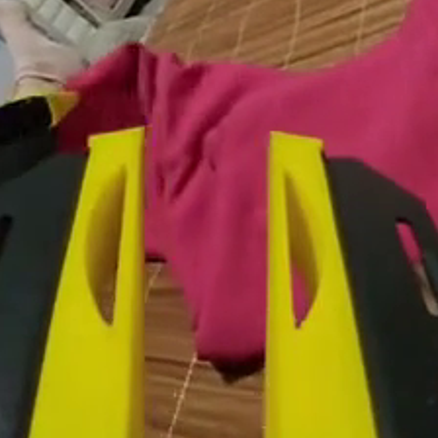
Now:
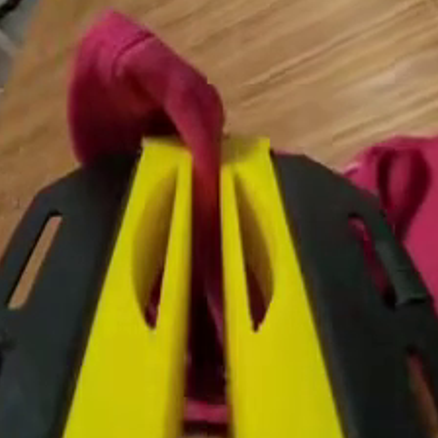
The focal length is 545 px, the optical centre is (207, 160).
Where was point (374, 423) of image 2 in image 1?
on the gripper
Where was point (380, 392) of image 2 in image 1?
on the gripper
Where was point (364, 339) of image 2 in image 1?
on the gripper
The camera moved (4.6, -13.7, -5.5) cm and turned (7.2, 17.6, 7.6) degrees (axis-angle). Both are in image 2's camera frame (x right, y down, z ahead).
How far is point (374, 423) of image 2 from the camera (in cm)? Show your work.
Same point in image 1: it moves with the camera, so can't triangulate
Depth ≈ 6.5 cm
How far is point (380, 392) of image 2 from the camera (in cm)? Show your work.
Same point in image 1: it moves with the camera, so can't triangulate
Depth ≈ 6.8 cm
